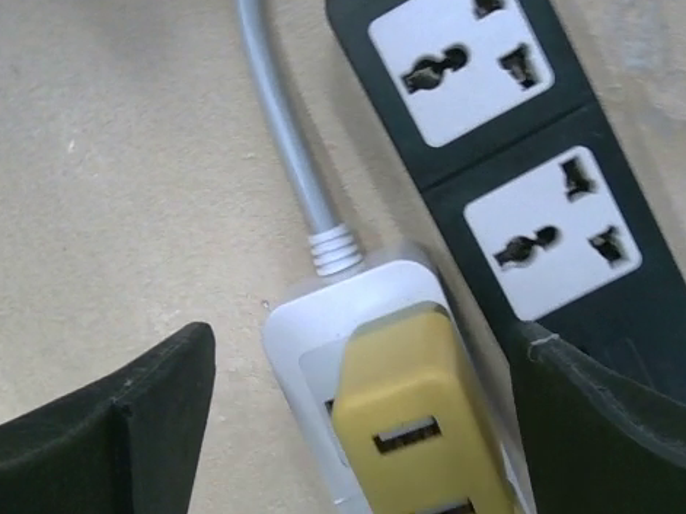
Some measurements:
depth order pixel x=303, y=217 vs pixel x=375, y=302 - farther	pixel x=303, y=217
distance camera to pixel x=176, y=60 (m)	0.19
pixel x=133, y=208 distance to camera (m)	0.19
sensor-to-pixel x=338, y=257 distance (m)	0.18
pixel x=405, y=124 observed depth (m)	0.15
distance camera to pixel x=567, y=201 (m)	0.15
